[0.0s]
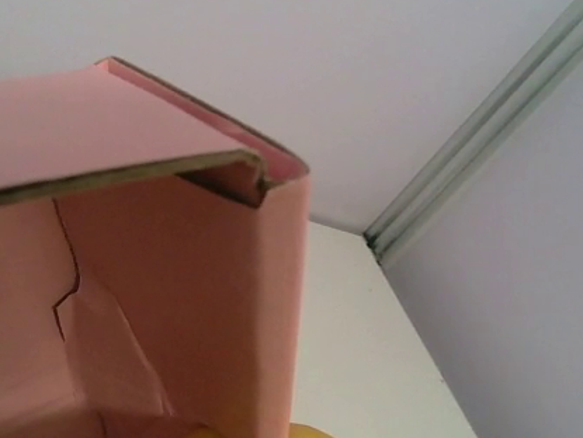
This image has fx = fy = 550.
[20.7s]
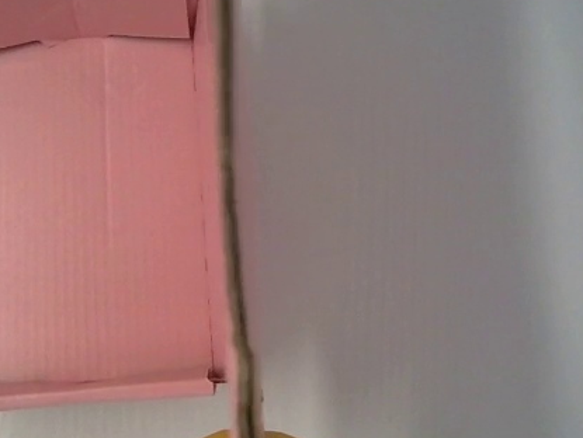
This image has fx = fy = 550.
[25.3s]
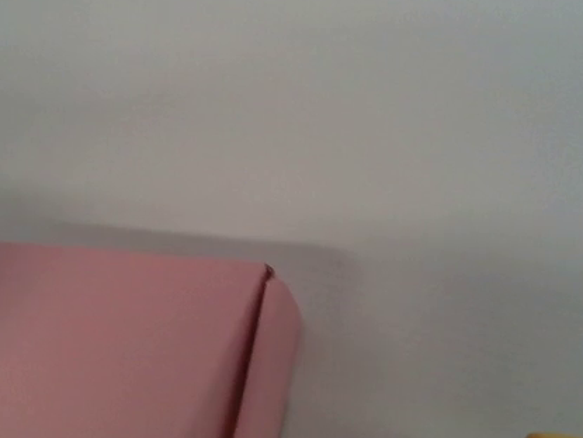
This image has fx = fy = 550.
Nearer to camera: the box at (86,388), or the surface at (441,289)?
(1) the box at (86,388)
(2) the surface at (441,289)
(1)
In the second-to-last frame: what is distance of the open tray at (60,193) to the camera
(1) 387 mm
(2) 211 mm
(2)
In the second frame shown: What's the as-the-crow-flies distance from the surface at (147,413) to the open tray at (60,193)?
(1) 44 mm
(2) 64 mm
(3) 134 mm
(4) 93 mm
(4)
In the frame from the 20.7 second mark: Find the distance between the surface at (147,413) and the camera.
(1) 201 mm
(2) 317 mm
(1)
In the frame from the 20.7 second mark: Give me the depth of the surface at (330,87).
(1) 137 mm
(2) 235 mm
(2)
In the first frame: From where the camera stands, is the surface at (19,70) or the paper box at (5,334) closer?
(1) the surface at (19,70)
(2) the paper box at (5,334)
(2)
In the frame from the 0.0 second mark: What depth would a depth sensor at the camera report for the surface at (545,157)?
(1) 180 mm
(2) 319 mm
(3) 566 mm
(3)
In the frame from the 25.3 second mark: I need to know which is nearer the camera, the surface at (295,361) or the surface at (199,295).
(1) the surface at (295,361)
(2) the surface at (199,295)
(2)
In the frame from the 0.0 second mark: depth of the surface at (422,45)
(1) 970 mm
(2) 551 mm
(2)
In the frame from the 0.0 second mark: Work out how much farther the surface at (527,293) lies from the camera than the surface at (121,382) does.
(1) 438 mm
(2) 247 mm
(1)
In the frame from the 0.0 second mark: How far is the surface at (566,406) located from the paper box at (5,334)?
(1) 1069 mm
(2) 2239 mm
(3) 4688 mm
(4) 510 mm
(4)
